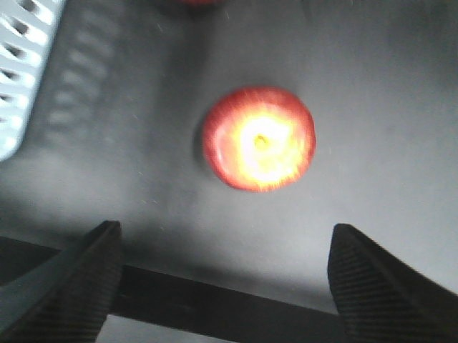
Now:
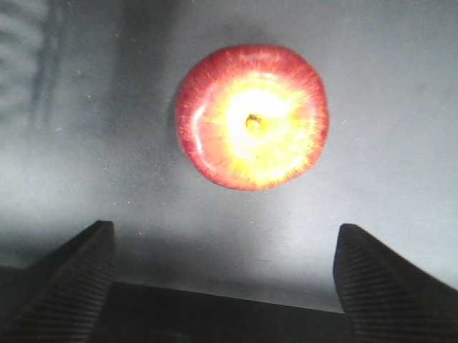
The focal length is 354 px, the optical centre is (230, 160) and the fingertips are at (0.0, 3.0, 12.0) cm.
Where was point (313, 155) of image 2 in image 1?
[302, 167]
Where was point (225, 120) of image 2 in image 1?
[240, 137]
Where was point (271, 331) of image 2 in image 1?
[262, 319]
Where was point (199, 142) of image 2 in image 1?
[220, 152]
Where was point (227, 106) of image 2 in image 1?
[242, 127]
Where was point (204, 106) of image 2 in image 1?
[226, 125]
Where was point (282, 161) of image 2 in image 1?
[279, 170]
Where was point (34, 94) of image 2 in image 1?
[95, 113]
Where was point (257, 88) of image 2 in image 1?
[264, 115]
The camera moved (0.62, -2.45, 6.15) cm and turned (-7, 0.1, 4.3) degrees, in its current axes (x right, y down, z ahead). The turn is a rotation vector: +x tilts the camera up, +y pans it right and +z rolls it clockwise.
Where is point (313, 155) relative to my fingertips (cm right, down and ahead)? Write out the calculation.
In image 1: (302, 167)
Lens distortion: small
Without the rotation = (302, 167) rotated by (7, -0.1, -4.3) degrees = (300, 118)
Disparity in y = 118 - 155 = -37 px
Pixels from centre = 118 - 160 = -42 px
Depth = (focal length * move down - pixels from centre * move ahead) / disparity = (354 * (-2.45) - (-42) * 6.15) / (-37) = (-867.3 - (-258.3)) / (-37) = -609 / (-37) = 16.5 cm
Right of the camera = (x - centre x) * depth / focal length = (313 - 230) * 16.5 / 354 = 3.9 cm
Down from the camera = (y - centre y) * depth / focal length = (155 - 160) * 16.5 / 354 = -0.2 cm
From the fingertips = (right, down, depth) - fingertips = (3.9, -0.2, 16.5) - (0.0, 3.0, 12.0) = (3.9, -3.2, 4.5) cm
If I closed now, would that point be between the fingertips? no
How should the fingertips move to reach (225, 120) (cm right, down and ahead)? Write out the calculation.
In image 1: (240, 137)
Lens distortion: small
Without the rotation = (240, 137) rotated by (7, -0.1, -4.3) degrees = (236, 92)
Disparity in y = 92 - 120 = -28 px
Pixels from centre = 92 - 160 = -68 px
Depth = (focal length * move down - pixels from centre * move ahead) / disparity = (354 * (-2.45) - (-68) * 6.15) / (-28) = (-867.3 - (-418.2)) / (-28) = -449.1 / (-28) = 16.0 cm
Right of the camera = (x - centre x) * depth / focal length = (225 - 230) * 16.0 / 354 = -0.2 cm
Down from the camera = (y - centre y) * depth / focal length = (120 - 160) * 16.0 / 354 = -1.8 cm
From the fingertips = (right, down, depth) - fingertips = (-0.2, -1.8, 16.0) - (0.0, 3.0, 12.0) = (-0.2, -4.8, 4.0) cm
If I closed now, would that point be between the fingertips? no
